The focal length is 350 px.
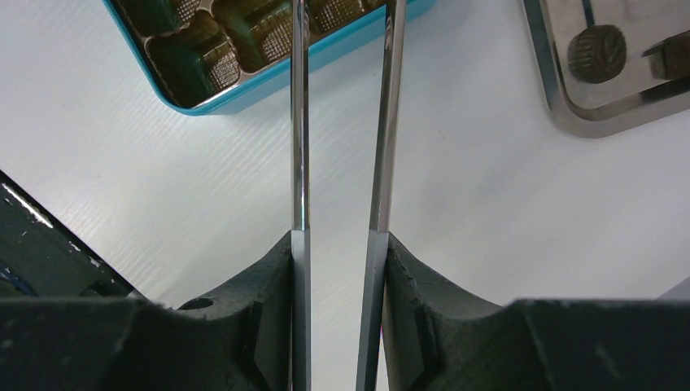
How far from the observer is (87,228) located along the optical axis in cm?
27.5

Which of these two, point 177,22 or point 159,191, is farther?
point 159,191

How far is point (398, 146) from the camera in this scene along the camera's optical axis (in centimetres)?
25.1

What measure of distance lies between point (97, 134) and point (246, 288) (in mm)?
243

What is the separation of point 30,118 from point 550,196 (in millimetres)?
386

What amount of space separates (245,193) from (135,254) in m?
0.10

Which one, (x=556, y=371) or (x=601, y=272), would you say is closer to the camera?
(x=556, y=371)

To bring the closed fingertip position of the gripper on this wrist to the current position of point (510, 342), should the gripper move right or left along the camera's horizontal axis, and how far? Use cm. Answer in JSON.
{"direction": "right", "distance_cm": 2.1}

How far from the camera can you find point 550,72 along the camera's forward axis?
0.23 metres

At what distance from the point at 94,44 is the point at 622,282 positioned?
1.401ft

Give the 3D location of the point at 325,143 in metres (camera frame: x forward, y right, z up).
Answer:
(0.253, -0.012, 0.038)

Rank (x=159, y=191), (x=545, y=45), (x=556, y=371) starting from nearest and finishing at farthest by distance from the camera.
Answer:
(x=556, y=371) → (x=545, y=45) → (x=159, y=191)

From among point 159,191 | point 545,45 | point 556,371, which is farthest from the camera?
point 159,191

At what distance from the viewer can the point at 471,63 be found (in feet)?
0.78

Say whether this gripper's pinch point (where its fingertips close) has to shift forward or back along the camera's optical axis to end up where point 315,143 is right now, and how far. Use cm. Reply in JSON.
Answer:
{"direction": "forward", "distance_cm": 10.3}

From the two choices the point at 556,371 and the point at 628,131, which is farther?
the point at 628,131

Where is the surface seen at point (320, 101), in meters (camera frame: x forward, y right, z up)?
(0.246, -0.016, 0.067)

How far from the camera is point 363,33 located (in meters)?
0.20

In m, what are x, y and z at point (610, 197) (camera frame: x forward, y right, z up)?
(0.256, 0.196, -0.001)

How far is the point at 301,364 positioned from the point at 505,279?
215mm

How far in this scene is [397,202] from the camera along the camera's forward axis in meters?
0.26

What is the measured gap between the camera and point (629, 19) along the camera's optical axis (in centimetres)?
22.8

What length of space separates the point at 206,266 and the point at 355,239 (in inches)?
4.76

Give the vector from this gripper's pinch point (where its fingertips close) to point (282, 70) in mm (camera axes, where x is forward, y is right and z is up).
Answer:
(43, -32, 86)

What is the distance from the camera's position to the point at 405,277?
9.3 cm

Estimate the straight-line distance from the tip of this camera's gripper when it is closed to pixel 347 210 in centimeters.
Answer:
11.5

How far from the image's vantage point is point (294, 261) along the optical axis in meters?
0.11
